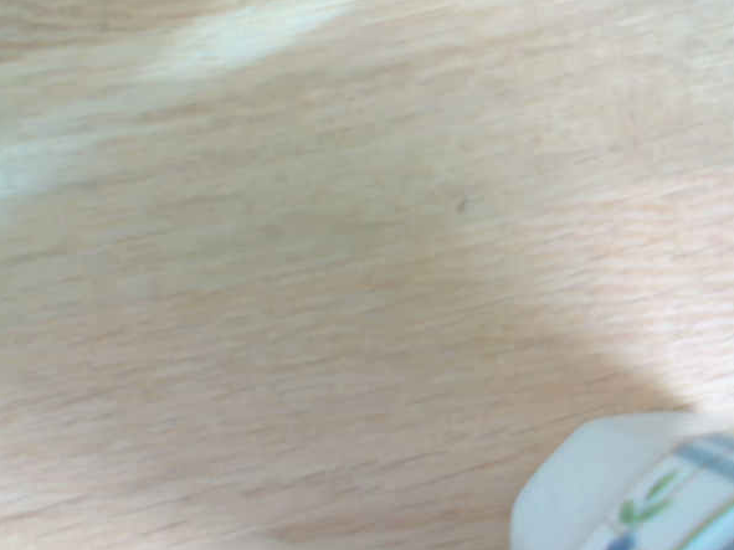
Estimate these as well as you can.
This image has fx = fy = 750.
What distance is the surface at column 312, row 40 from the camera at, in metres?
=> It's about 0.15 metres away.
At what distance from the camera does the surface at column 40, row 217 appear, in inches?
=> The depth is 6 inches.
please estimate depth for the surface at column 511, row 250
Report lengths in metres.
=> That's 0.15 metres.
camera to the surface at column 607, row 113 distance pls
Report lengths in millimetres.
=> Close to 152 millimetres.
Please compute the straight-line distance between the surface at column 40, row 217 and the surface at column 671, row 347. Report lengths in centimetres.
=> About 13 centimetres.
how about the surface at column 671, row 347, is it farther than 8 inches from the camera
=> No.
